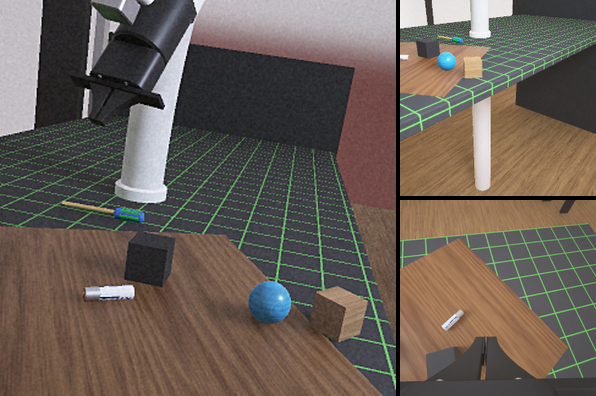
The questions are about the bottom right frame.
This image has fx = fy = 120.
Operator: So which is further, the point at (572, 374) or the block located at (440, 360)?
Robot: point at (572, 374)
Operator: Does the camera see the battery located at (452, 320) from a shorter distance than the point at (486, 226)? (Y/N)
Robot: Y.
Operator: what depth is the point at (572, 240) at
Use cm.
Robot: 40.7
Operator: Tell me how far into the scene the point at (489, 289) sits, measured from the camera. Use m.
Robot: 0.305
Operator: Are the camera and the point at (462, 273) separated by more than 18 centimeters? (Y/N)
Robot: Y.
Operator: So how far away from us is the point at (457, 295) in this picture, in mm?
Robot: 290
